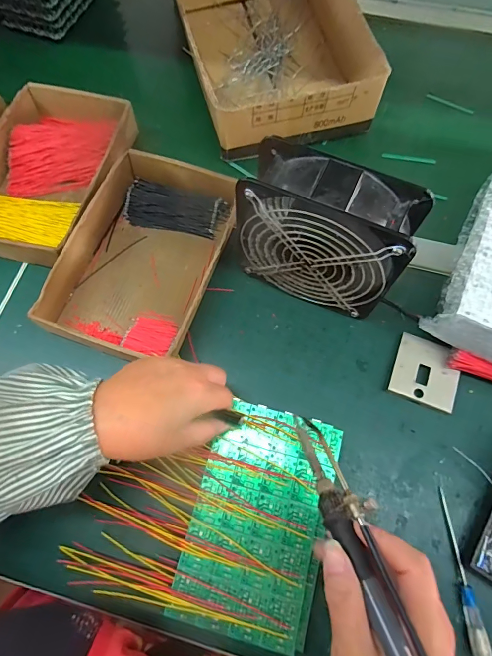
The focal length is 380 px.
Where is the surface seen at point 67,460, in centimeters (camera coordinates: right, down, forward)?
(-11.2, 8.3, 23.5)

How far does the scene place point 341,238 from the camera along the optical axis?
301 millimetres

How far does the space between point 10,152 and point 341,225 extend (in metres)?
0.429

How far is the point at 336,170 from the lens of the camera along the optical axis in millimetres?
291

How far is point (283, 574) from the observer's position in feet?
0.989

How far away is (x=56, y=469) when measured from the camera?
235 millimetres

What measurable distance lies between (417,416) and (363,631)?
20.8 centimetres

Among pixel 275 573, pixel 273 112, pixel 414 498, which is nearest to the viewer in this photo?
pixel 275 573

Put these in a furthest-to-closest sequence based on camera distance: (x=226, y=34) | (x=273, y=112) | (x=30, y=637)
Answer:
(x=226, y=34)
(x=273, y=112)
(x=30, y=637)

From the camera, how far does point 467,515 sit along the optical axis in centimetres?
34.1

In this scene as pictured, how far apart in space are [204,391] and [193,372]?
0.69 inches

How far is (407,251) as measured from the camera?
277mm

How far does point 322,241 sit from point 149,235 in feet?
0.734

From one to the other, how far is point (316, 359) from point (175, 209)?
240mm

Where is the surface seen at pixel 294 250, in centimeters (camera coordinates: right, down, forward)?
(4.4, -7.0, 33.7)

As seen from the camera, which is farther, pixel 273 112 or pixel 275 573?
pixel 273 112

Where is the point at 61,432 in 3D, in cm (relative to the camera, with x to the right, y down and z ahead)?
(-11.6, 6.6, 23.6)

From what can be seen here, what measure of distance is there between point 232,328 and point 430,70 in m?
0.538

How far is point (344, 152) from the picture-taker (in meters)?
0.508

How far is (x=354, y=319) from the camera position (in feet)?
1.330

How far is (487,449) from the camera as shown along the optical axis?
36.2cm

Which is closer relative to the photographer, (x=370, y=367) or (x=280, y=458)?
(x=280, y=458)

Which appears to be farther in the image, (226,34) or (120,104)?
(226,34)
